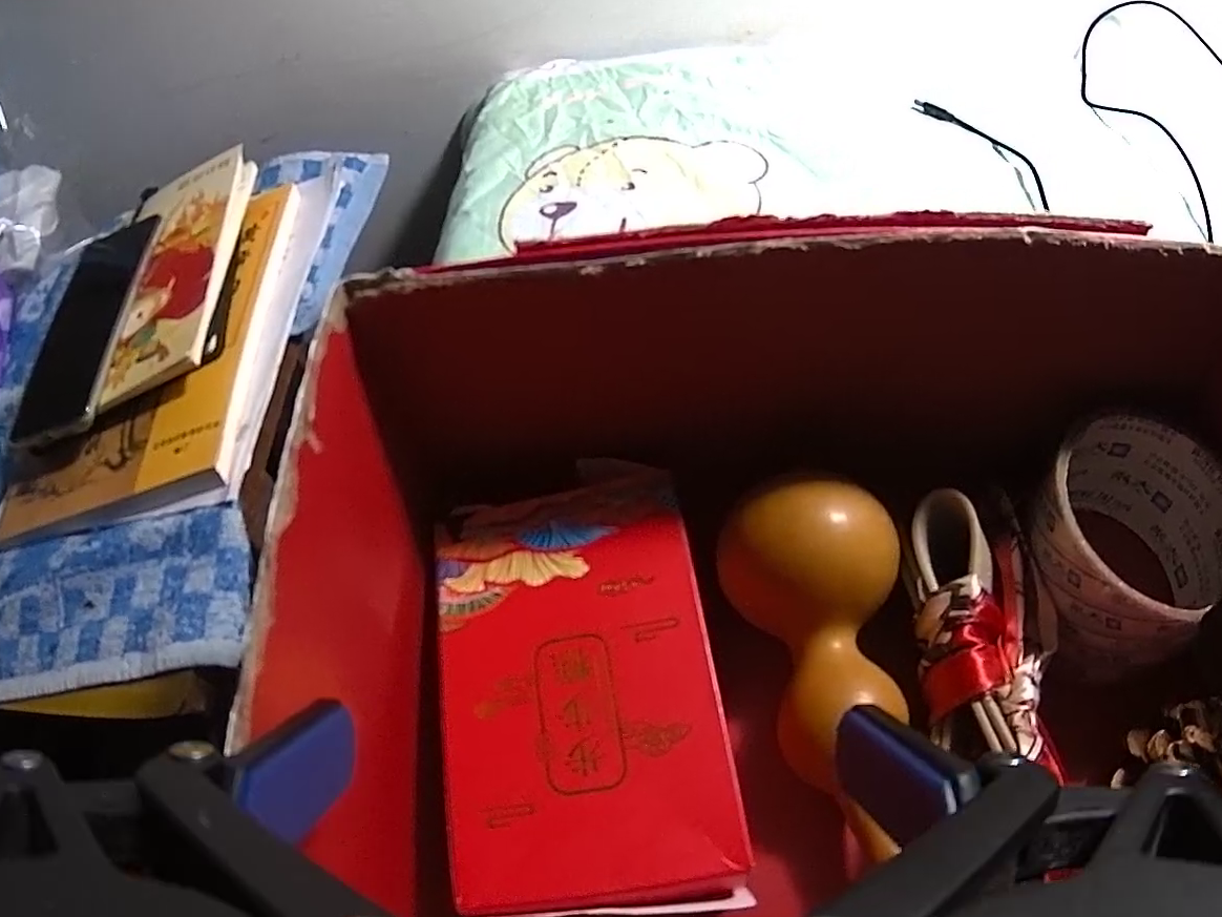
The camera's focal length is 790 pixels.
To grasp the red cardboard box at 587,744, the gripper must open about 7.9 cm.
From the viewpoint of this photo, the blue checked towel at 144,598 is 33.3 cm away.
